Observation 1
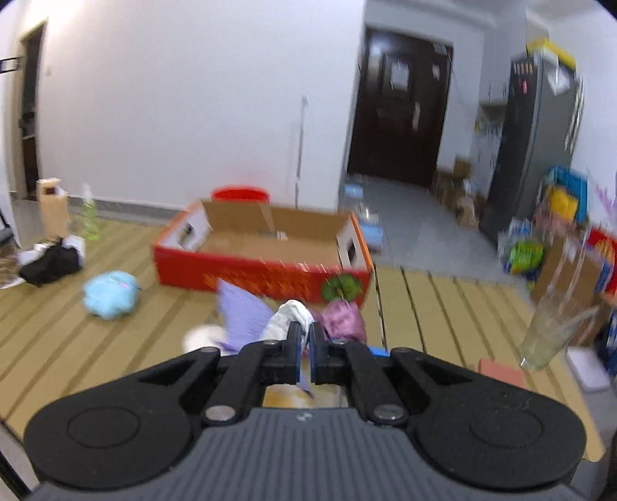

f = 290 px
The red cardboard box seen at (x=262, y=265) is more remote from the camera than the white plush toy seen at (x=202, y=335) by 0.094 meters.
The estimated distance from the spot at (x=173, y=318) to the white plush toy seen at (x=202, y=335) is 0.090 meters.
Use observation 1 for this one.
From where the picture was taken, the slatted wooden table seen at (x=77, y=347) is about 0.275 meters away.
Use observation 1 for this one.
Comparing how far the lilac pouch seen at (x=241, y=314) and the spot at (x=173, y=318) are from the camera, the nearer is the lilac pouch seen at (x=241, y=314).
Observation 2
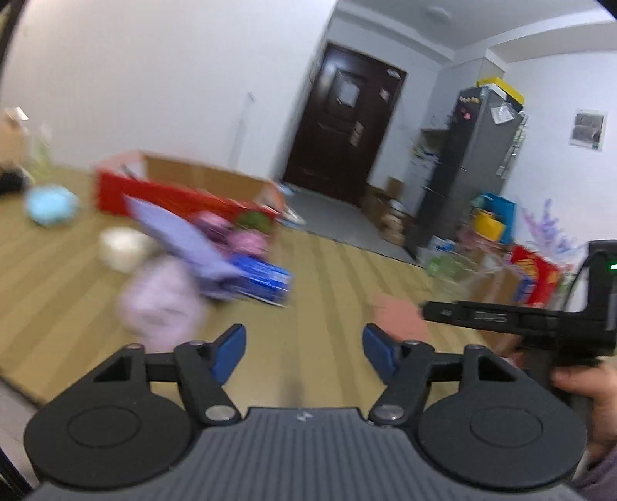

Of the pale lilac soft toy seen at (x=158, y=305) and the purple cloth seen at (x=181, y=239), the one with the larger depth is the purple cloth.
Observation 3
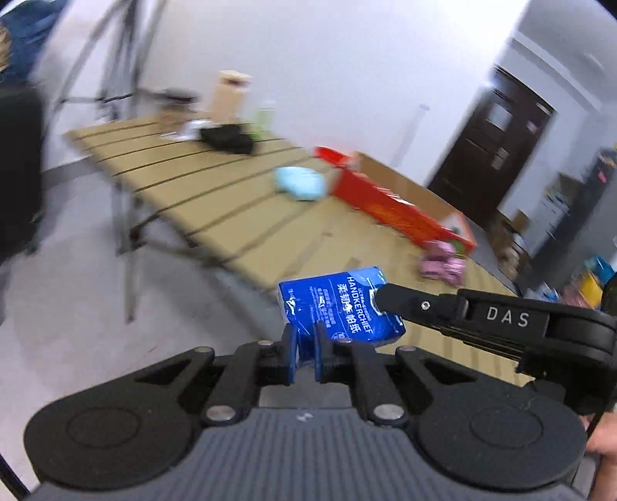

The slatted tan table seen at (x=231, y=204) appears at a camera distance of 0.411 meters.
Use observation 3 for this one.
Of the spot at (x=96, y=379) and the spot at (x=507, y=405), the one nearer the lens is the spot at (x=507, y=405).
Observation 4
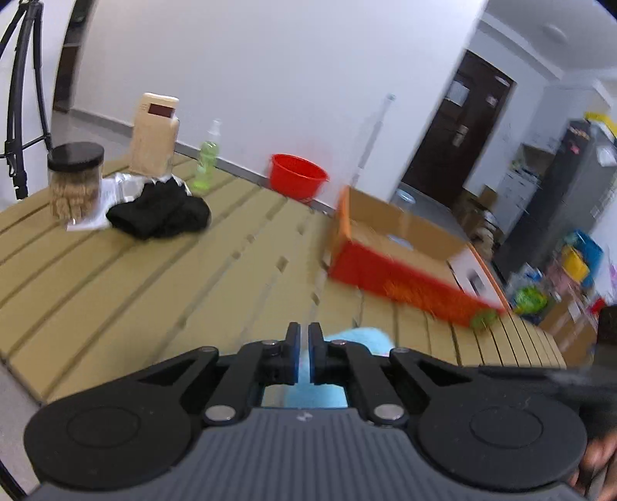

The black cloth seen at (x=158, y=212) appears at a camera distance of 0.334 meters.
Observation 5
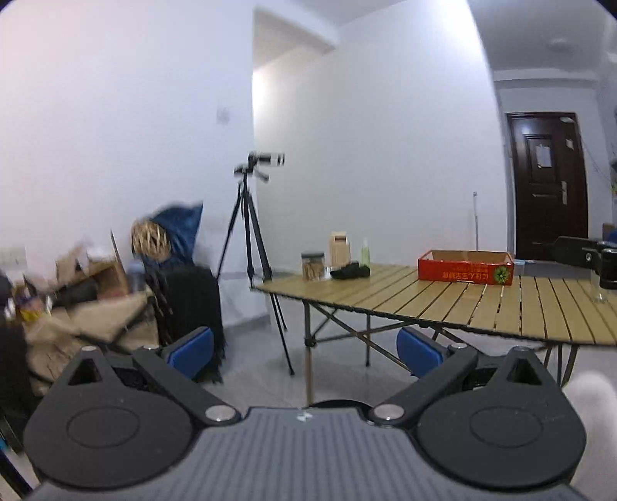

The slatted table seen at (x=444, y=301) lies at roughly 0.687 meters from the camera.
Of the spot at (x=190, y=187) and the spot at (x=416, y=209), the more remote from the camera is the spot at (x=416, y=209).
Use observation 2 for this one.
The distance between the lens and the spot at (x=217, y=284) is 0.266 meters.
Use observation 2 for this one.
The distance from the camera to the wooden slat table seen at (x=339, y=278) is 0.476 meters.
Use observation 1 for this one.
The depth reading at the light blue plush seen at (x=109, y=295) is 0.333 meters.
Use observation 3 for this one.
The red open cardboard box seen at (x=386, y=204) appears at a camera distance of 0.559 meters.
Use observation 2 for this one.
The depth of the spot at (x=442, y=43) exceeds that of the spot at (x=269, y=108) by 1.284 meters.
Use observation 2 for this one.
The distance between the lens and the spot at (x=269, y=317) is 0.318 meters.
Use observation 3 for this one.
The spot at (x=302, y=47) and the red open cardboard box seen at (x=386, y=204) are 1.676 meters apart.
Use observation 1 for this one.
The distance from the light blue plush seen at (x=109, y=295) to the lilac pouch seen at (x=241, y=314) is 0.219 meters.
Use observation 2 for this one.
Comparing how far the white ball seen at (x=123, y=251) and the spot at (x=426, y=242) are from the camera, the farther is the spot at (x=426, y=242).
